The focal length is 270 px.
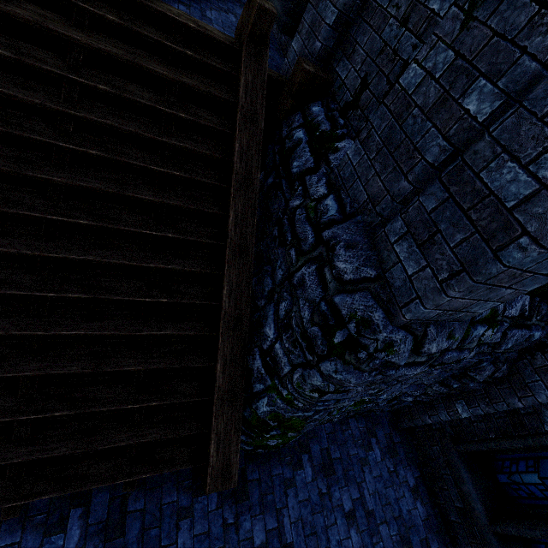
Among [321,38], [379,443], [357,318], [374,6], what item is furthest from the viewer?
[379,443]

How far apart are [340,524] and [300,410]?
7.82 feet

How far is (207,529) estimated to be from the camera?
3387 mm

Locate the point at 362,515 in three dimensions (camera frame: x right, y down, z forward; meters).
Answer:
(1.38, 3.74, 4.25)

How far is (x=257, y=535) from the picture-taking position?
3.56 m

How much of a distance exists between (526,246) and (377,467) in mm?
4824

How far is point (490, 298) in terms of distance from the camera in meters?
2.06

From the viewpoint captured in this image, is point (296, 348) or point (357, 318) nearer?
point (357, 318)

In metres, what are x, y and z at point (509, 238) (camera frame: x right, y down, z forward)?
(1.37, -0.21, 1.59)

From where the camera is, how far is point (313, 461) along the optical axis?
4.38 metres

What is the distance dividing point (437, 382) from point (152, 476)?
14.0 ft

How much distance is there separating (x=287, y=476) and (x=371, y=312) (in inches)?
129

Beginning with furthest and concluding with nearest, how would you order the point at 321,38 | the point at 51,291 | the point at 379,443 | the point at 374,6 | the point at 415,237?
the point at 379,443 > the point at 321,38 > the point at 374,6 > the point at 51,291 > the point at 415,237

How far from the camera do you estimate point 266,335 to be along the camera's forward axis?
3281 mm

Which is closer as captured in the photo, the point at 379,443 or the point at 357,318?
the point at 357,318

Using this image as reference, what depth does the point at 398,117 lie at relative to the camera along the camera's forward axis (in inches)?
94.3

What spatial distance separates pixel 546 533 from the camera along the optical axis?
11.7ft

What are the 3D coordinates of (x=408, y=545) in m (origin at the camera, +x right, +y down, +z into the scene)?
(2.12, 4.27, 4.30)

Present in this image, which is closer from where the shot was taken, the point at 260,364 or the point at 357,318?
the point at 357,318

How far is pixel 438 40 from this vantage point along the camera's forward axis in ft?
6.97

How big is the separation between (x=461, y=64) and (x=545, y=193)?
1.17m

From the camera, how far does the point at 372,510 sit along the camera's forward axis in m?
4.35

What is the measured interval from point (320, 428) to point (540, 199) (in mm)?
4507
